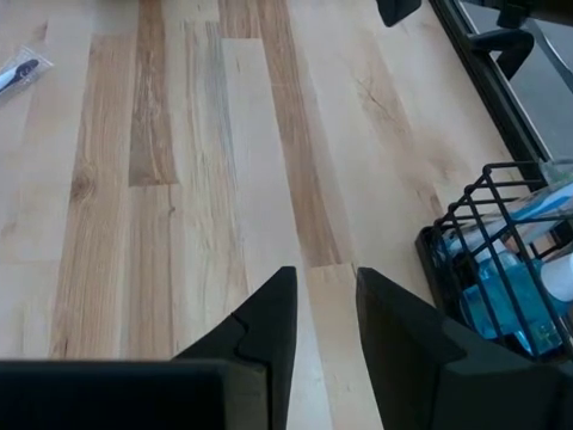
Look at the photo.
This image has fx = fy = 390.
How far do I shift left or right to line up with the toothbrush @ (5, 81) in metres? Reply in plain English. It's 0.269 m left.
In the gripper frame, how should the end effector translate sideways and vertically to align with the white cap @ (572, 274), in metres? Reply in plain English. Shift 0.140 m right and 0.045 m down.
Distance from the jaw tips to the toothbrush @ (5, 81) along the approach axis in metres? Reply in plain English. Approximately 0.270 m.
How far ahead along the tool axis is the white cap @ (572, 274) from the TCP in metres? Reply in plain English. Something like 0.086 m.
